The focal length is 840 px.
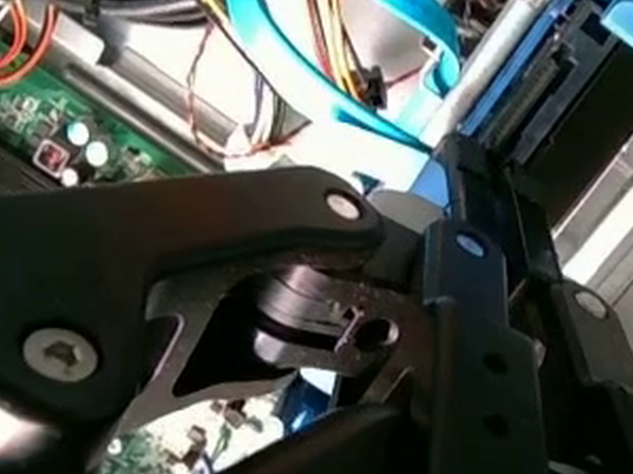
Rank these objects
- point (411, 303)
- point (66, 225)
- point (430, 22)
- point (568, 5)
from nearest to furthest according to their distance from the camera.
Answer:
1. point (66, 225)
2. point (411, 303)
3. point (568, 5)
4. point (430, 22)

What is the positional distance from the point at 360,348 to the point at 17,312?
0.05 m

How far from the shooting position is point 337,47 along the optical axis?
0.784 ft

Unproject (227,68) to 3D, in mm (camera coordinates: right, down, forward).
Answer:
(-32, -62, 318)

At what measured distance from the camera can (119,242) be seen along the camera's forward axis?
0.09 meters

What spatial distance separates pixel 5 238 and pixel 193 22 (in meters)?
0.20

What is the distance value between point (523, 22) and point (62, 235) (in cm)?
10.3

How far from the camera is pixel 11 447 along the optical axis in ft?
0.23

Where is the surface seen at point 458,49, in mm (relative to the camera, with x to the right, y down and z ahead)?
(34, -45, 198)

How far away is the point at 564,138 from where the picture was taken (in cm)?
15.6

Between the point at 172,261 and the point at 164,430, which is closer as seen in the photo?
the point at 172,261

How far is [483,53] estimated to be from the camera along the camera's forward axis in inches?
6.34

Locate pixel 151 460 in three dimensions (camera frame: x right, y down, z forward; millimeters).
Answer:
(-69, 94, 363)

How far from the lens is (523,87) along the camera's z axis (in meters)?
0.16

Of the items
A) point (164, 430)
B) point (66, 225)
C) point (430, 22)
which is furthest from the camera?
point (164, 430)

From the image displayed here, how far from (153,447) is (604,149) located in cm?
26.2

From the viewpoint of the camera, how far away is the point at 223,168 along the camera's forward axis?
1.073 ft

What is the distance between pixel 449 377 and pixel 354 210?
1.42 inches

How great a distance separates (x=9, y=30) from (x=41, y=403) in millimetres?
271

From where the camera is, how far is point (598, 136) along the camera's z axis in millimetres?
155

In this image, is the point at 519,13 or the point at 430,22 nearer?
the point at 519,13

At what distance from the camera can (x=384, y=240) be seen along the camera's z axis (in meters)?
0.12
